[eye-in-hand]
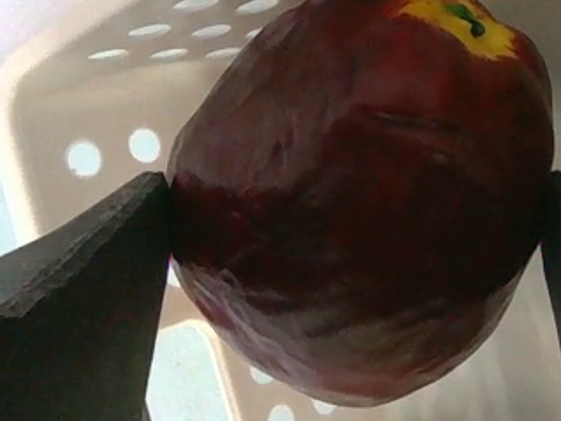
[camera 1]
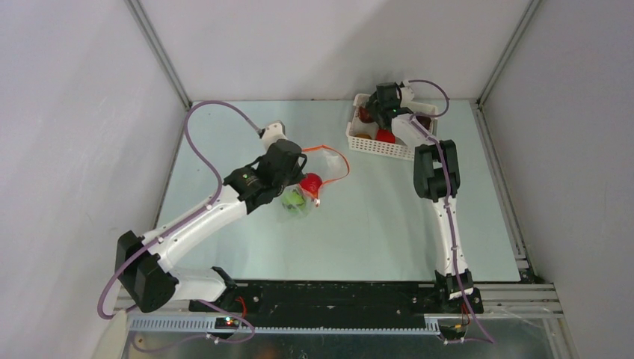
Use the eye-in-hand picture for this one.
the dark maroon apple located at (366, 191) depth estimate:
11.0 centimetres
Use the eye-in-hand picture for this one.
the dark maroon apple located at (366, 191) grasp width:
6.1 centimetres
